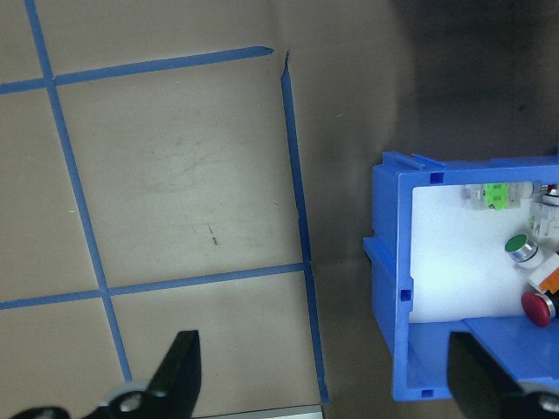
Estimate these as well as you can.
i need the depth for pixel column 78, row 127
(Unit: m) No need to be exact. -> 0.43 metres
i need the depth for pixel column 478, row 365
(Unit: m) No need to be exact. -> 0.12 metres
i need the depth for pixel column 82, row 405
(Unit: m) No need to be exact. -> 0.51 metres
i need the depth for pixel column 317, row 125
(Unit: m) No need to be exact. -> 0.43 metres
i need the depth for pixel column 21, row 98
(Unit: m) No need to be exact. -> 0.42 metres
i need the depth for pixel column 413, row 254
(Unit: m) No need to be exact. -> 0.45 metres
